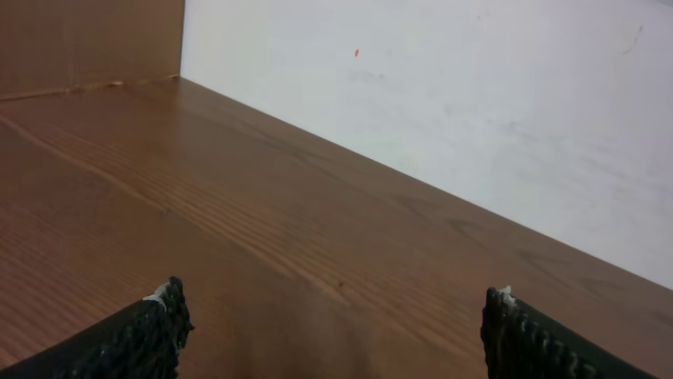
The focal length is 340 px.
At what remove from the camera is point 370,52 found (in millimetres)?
571

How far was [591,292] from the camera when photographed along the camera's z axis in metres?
0.476

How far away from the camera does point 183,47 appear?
26.72 inches

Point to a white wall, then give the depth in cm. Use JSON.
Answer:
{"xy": [473, 95], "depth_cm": 54.2}

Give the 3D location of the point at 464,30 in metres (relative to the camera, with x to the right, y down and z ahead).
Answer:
(0.190, -0.242, 0.515)

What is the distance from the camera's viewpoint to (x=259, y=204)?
418mm

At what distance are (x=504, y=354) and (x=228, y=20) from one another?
69.0cm

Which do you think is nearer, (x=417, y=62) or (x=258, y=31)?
(x=417, y=62)

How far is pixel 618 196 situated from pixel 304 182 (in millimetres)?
487

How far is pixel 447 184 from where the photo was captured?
609 mm

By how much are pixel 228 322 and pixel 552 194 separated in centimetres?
53.1

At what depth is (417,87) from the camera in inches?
22.31

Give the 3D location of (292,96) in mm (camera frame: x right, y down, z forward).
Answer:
(-87, -176, 644)

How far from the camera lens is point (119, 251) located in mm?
300

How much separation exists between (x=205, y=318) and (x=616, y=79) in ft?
1.945

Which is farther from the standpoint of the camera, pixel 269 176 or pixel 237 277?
pixel 269 176

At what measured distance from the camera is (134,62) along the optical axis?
60.0 cm

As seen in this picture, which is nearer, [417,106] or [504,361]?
[504,361]
